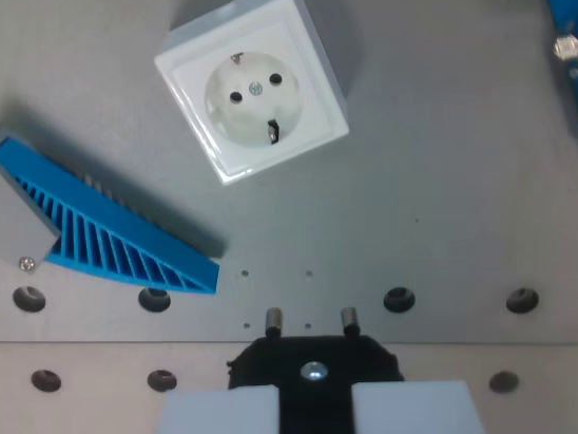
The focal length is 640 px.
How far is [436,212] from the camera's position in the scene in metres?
0.340

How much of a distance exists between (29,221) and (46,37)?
84 millimetres

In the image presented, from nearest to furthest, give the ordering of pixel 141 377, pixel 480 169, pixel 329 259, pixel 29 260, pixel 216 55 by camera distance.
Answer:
pixel 216 55, pixel 29 260, pixel 480 169, pixel 329 259, pixel 141 377

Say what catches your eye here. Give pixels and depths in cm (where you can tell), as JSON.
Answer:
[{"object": "white socket", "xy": [252, 95], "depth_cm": 27.7}, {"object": "blue ribbed wedge", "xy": [118, 239], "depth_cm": 31.6}, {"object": "desk", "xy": [466, 159], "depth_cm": 32.6}, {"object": "matt black plug", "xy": [313, 365]}]

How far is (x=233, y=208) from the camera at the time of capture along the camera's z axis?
1.108 ft

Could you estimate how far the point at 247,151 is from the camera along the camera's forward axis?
27.0 centimetres

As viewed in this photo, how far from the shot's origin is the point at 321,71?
257 mm

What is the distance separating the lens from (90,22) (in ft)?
0.971

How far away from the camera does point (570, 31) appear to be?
0.271 m

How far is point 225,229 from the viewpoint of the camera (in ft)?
1.126

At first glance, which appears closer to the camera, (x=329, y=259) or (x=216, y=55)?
(x=216, y=55)

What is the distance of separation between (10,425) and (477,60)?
0.350 m

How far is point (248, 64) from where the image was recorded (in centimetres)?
26.5

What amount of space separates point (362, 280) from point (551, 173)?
4.47 inches

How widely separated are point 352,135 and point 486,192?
0.078 metres

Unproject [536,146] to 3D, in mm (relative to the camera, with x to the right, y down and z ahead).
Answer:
(124, -36, 324)

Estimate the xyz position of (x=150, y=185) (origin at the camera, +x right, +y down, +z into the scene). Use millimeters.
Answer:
(-71, -16, 331)

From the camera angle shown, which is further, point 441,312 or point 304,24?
point 441,312
